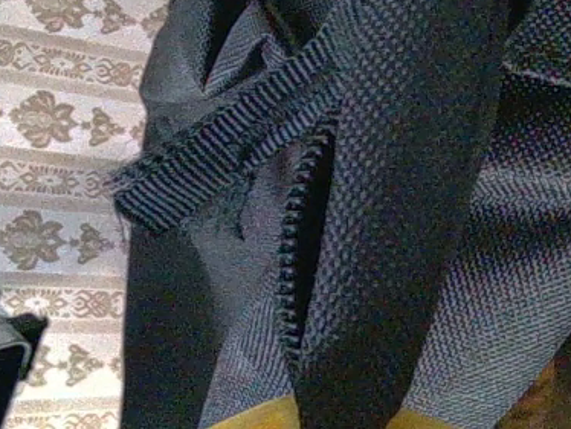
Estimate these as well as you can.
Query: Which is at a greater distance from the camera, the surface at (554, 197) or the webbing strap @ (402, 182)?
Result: The surface at (554, 197).
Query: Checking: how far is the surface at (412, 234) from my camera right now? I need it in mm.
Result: 74 millimetres.
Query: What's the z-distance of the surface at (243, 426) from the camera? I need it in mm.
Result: 80 millimetres.
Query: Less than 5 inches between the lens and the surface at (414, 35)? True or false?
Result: True.
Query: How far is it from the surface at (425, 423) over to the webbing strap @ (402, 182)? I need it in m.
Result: 0.032 metres.
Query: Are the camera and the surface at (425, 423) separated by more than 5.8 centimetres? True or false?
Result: True.
